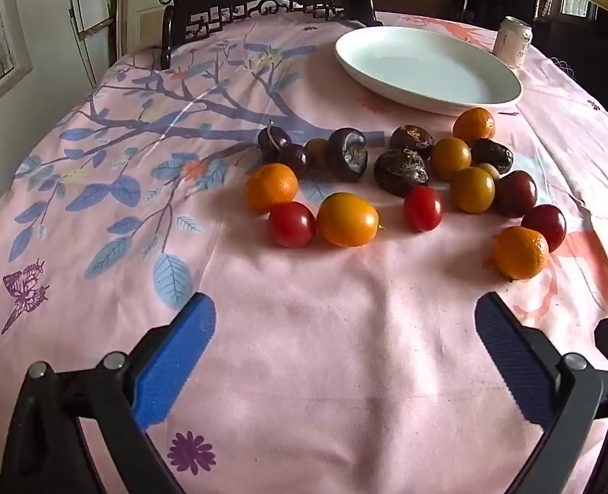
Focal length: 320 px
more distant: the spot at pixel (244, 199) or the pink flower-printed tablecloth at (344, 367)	The spot at pixel (244, 199)
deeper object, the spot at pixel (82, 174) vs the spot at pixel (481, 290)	The spot at pixel (82, 174)
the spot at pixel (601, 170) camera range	0.252 m
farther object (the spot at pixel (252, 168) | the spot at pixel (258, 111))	The spot at pixel (258, 111)
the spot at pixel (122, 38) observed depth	1.052 m
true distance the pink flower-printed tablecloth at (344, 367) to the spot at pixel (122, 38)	1.587 m
